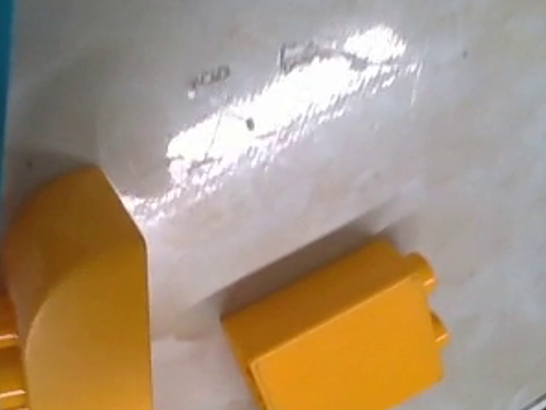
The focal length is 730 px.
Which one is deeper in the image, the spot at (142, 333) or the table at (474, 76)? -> the table at (474, 76)
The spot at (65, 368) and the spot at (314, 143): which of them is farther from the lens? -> the spot at (314, 143)
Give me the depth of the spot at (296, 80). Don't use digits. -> one hundred thirty-five millimetres
